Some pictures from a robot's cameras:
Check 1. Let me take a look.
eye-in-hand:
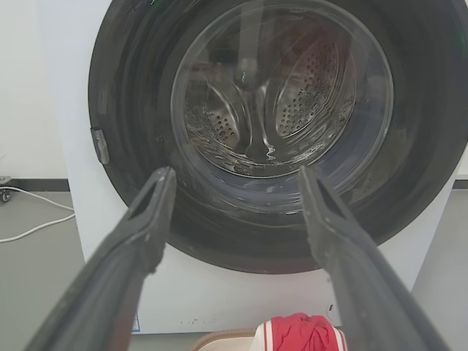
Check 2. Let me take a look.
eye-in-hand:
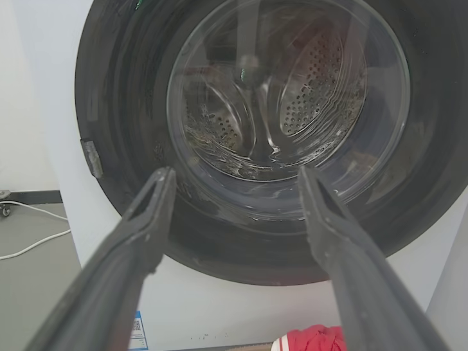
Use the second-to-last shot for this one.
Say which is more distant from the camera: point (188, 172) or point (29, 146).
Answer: Point (29, 146).
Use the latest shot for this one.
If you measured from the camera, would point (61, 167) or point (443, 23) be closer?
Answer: Point (443, 23).
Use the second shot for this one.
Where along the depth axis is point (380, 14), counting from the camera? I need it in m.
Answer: ~0.324 m.
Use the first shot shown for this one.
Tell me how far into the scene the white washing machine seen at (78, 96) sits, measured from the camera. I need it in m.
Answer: ~0.407 m.
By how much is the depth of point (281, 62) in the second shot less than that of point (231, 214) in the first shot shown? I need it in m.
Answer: 0.075 m.
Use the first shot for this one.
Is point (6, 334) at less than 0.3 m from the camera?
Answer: Nope.
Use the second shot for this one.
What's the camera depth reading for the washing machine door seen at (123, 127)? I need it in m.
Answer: ~0.369 m.
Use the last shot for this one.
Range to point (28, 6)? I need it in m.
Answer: ~0.322 m.
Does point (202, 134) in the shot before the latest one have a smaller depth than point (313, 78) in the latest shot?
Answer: Nope.
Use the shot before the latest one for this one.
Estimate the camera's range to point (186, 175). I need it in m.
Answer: ~0.466 m.
